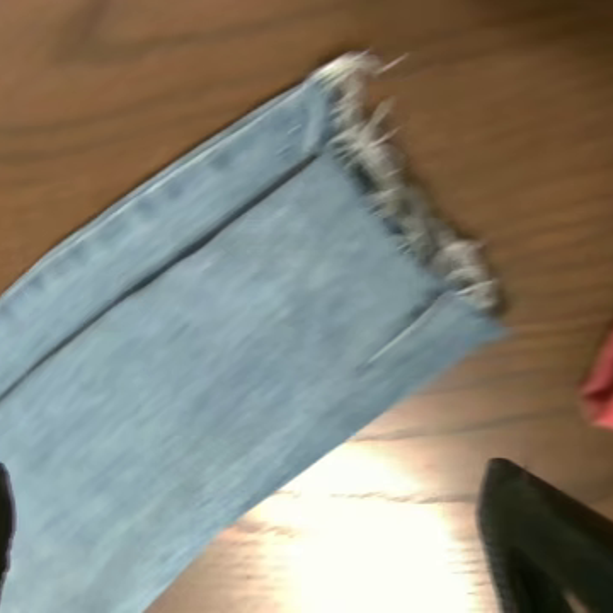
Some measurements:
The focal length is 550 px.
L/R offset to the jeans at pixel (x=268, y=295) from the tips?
Estimate: 1.1 cm right.
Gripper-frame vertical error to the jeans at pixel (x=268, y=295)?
It's 2.7 cm down.
